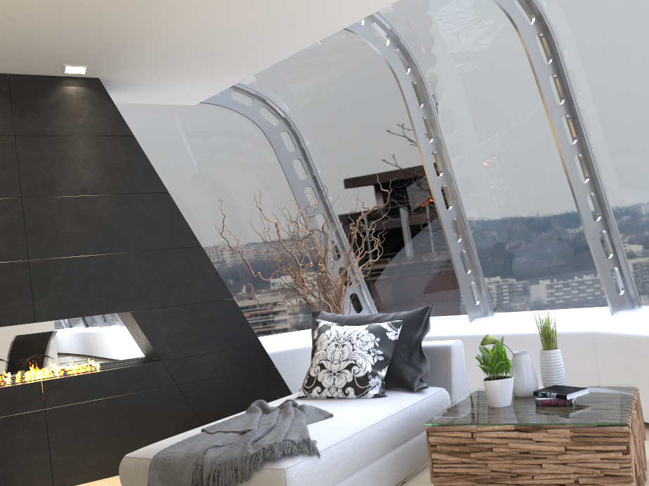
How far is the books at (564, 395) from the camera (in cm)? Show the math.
Edges: (533, 393), (588, 393)
Physical size ≈ 29.3 cm
Size in pixels = 588 - 533 = 55 px
Focal length ≈ 620 px
Distance from the camera = focal length * physical size / size in pixels = 620 * 29.3 / 55 = 330.3 cm
